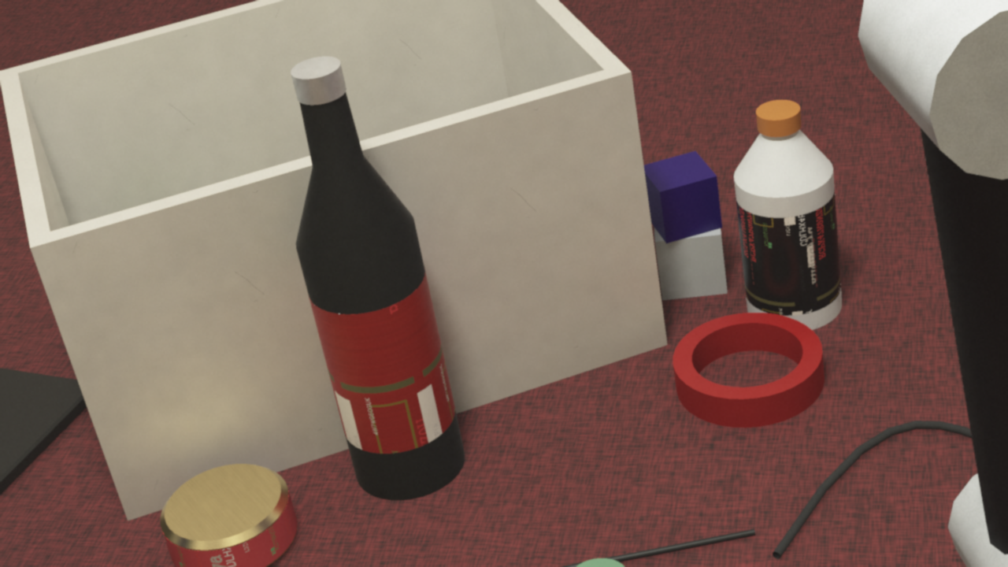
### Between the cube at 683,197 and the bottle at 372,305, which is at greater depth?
the cube

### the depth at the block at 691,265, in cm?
around 128.0cm

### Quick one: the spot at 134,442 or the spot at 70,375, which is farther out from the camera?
the spot at 70,375

